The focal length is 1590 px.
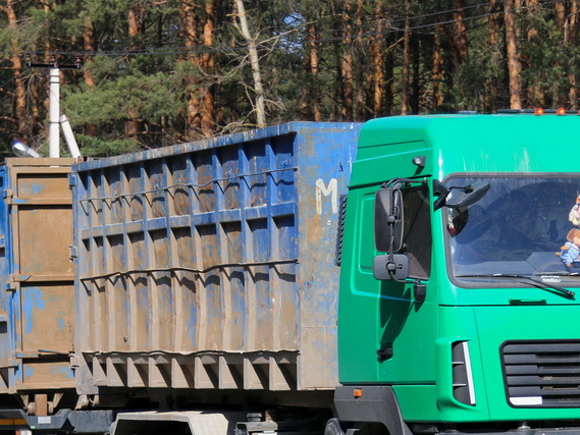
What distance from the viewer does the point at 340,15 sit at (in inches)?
1652

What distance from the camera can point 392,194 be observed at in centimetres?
1054

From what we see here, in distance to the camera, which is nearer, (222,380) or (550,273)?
(550,273)

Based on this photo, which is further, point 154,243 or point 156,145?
point 156,145

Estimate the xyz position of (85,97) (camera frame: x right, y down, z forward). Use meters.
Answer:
(-4.96, -2.91, 39.23)

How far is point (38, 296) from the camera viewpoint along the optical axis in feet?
54.8

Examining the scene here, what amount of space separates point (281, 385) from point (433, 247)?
242 cm

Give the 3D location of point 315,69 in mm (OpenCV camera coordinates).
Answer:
(706, -4049, 43927)

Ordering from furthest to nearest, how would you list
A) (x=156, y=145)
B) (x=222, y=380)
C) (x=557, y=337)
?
(x=156, y=145) → (x=222, y=380) → (x=557, y=337)

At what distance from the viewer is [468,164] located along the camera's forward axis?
35.2ft

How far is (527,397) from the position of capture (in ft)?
33.8

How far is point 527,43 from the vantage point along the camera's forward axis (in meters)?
36.9

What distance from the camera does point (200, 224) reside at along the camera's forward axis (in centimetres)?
1368

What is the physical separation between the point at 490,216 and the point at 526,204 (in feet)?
0.90

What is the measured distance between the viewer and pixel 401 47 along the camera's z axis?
1847 inches

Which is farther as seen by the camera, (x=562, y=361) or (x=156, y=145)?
(x=156, y=145)

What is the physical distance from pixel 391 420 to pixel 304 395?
1.83 m

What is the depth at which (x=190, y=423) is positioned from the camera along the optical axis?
13.7 metres

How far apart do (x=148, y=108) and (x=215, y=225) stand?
25.6m

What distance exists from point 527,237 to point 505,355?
0.84m

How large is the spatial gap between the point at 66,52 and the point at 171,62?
15.8ft

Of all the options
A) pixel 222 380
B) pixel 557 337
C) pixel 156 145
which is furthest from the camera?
pixel 156 145

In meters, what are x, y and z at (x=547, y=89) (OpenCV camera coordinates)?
(5.89, -2.94, 36.23)
